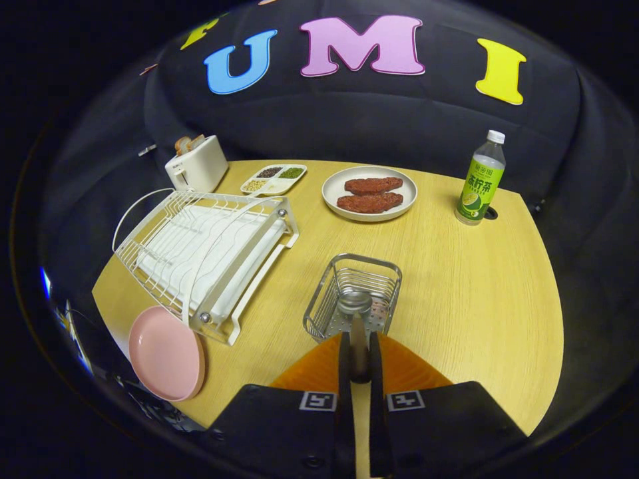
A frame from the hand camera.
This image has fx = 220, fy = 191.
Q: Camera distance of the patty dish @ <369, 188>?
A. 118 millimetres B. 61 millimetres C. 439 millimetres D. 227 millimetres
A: C
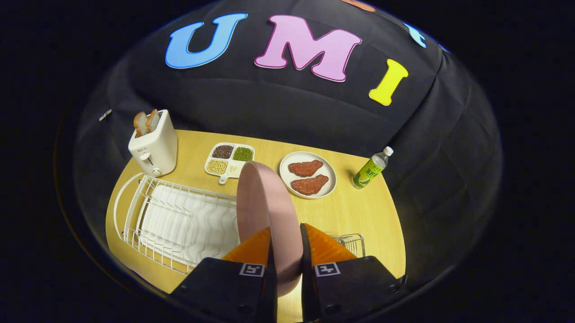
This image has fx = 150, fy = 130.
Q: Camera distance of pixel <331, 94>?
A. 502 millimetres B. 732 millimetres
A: A
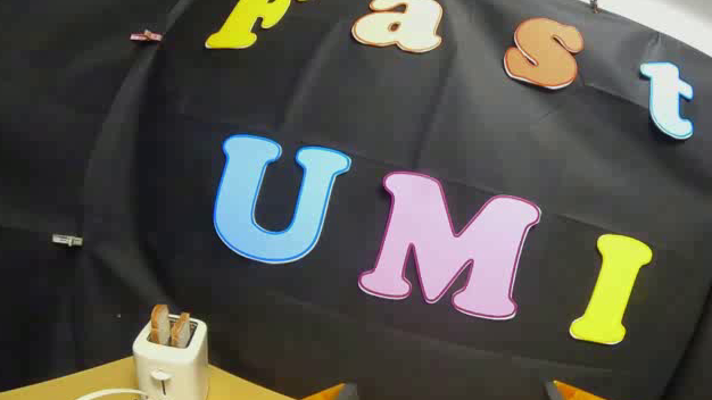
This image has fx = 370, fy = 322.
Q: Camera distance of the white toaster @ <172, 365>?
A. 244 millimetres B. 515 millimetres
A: B
